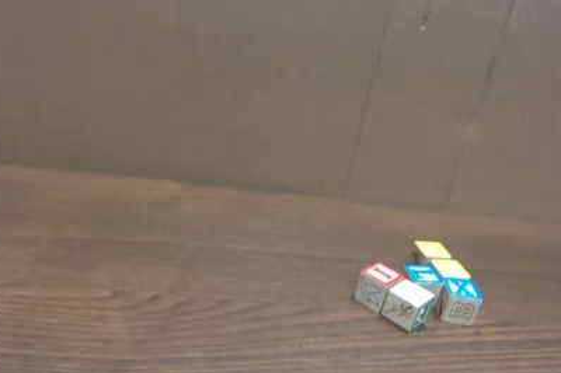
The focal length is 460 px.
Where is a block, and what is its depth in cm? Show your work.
Position in the image: (380, 278)
Endpoints: (361, 303), (388, 267)
Apparent size = √((388 - 361)² + (303 - 267)²) = 45 px
True size ≈ 4.1 cm
Depth = focal length × true size / apparent size = 460 × 4.1 / 45 = 41.9 cm
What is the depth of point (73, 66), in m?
0.531
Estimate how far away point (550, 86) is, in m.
0.567
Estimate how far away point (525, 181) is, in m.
0.633
